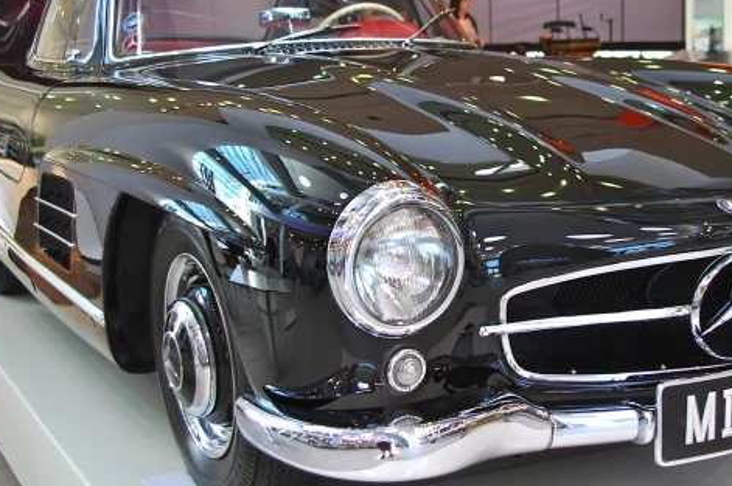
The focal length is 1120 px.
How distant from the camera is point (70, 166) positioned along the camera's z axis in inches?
97.6

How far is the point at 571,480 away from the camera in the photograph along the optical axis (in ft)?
7.00

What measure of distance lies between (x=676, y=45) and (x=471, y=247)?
12902 millimetres

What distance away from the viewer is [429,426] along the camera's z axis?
1675 millimetres

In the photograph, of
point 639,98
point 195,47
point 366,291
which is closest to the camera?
point 366,291

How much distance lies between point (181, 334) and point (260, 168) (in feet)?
1.36

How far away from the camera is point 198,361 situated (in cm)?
201

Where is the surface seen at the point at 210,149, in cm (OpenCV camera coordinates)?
(-26, -16, 190)

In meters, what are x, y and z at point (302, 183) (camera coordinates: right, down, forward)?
(-0.10, -0.09, 1.73)

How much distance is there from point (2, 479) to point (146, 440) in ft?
3.07

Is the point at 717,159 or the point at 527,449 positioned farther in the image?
the point at 717,159

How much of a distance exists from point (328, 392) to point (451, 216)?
1.08ft

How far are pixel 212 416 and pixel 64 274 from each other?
0.74m

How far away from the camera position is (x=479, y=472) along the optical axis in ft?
7.13

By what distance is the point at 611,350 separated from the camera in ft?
6.15

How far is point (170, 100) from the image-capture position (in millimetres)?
2254

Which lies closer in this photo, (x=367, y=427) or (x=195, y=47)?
(x=367, y=427)

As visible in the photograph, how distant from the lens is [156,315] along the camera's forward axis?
225 cm

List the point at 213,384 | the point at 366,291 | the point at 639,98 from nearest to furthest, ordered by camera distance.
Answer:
the point at 366,291 → the point at 213,384 → the point at 639,98

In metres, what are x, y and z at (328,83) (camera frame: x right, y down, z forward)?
(-0.08, -0.34, 2.35)

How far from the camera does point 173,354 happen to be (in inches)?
82.6

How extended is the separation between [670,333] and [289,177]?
2.33 feet

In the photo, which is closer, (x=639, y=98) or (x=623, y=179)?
(x=623, y=179)
